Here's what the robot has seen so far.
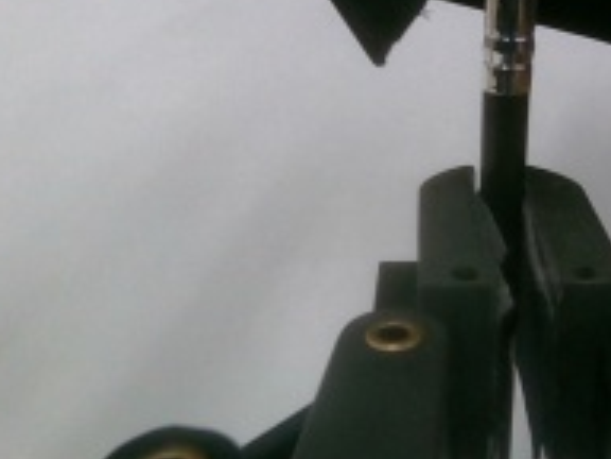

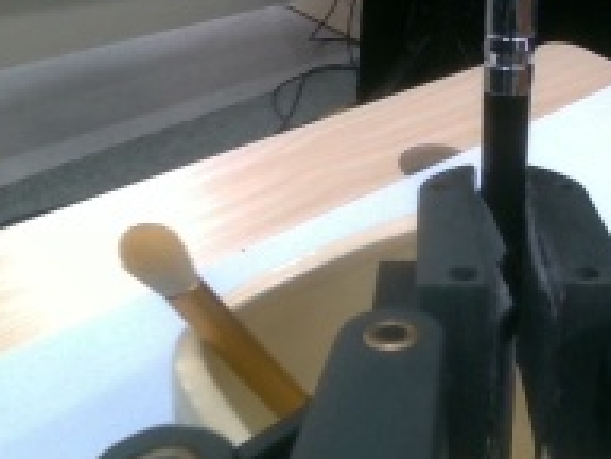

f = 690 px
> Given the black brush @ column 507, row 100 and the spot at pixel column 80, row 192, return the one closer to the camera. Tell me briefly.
Closer: the black brush @ column 507, row 100
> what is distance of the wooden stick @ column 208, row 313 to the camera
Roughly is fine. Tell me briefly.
129 mm from the camera.
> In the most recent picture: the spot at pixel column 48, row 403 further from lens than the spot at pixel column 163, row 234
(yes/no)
yes
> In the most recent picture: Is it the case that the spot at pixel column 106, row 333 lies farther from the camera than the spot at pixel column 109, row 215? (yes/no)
no
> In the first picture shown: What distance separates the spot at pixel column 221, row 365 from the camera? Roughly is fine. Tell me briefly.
Close to 234 mm.
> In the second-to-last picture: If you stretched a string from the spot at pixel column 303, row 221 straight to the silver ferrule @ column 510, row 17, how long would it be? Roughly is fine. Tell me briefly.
I'd say 207 mm.
